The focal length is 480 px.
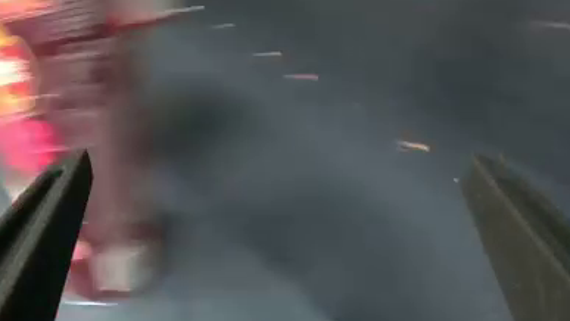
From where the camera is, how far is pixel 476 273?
36.5 centimetres

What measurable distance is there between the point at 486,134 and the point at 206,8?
0.293 meters

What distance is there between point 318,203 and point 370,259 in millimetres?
64

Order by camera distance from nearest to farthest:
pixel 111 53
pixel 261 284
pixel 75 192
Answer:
1. pixel 75 192
2. pixel 111 53
3. pixel 261 284

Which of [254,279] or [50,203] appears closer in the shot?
[50,203]

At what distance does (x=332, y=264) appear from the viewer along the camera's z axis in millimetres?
352

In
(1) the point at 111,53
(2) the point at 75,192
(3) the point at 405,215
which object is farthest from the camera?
(3) the point at 405,215

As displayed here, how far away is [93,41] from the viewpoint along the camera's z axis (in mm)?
201

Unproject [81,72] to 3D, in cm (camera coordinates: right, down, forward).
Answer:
(-8.7, -3.8, 20.2)

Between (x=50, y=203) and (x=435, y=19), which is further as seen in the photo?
(x=435, y=19)

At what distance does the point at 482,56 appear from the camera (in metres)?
0.332

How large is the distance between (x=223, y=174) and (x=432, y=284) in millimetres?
183

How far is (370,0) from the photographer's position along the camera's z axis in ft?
1.204

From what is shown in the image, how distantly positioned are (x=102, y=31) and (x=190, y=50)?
341mm

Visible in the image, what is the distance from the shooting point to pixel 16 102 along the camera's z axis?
7.68 inches

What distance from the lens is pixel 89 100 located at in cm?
21.0

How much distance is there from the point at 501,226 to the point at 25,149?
0.194 m

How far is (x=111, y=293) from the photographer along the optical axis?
0.296 m

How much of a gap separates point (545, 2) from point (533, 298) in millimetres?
254

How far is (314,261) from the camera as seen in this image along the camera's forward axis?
0.352 meters

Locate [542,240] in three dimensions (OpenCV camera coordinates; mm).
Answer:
(47, 15, 92)

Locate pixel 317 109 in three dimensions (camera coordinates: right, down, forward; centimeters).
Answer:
(2.9, -4.6, 44.7)

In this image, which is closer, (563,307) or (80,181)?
(563,307)
